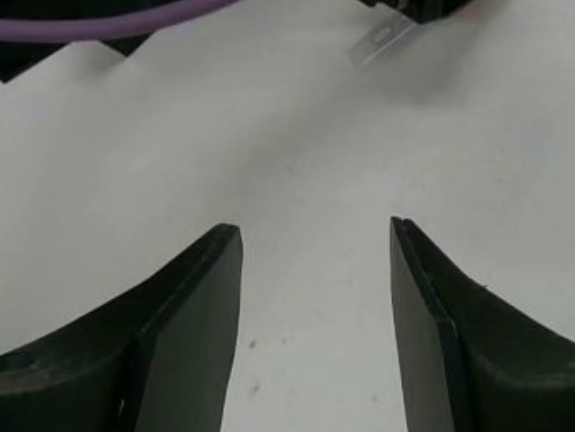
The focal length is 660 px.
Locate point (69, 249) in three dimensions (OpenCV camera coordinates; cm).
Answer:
(-18.0, 2.6, 56.6)

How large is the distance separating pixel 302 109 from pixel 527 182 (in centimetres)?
17.0

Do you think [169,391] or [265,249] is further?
[265,249]

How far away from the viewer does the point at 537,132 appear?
13.66 inches

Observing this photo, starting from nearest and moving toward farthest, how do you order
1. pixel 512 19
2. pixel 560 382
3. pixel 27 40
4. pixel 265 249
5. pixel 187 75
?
pixel 560 382
pixel 27 40
pixel 512 19
pixel 265 249
pixel 187 75

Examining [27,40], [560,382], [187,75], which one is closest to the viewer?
[560,382]

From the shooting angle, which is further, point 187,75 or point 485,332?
point 187,75

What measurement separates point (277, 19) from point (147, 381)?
0.45 m

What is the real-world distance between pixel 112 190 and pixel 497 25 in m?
0.33

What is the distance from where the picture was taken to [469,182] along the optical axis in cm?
36.4

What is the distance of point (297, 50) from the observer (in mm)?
469

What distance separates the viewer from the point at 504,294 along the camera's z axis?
33.7 cm

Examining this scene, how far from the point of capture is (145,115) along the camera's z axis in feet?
1.82

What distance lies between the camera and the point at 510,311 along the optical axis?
9.2 centimetres

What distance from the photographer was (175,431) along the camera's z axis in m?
0.09

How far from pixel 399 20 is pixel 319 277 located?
174 millimetres

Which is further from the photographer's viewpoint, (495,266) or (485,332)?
(495,266)

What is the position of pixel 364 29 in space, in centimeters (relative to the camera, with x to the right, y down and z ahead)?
(5.2, -12.7, 43.7)

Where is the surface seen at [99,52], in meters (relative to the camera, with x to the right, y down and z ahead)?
(-0.177, -0.154, 0.622)

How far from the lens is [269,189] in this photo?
17.75 inches

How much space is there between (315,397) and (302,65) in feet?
0.73

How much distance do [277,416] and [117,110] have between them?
0.31 m

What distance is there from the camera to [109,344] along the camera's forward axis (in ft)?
0.28
